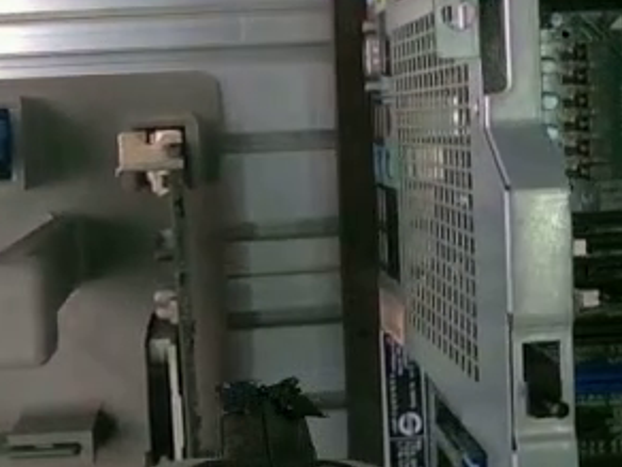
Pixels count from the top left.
What's the z-distance of the surface at (9,465) from the camera, in cm? Leave out the unit. 36.9
Compute the depth of the surface at (552,88) in camera coordinates. I need it in cm. Leave out the unit. 36.9
What distance is the surface at (131,120) from the camera at, in cm? Leave out the unit. 36.2
Tell me the distance between the surface at (390,269) and the surface at (260,69). I need it in cm. Leave out the unit. 10.6
Can you estimate how far the surface at (552,88) is from the surface at (437,7), in cm? Leave out the unit. 16.1
What is the distance between the camera and the surface at (390,269), in cm? Leave out the unit. 34.8
the depth at the surface at (437,7), in cm? Leave out the unit. 22.5
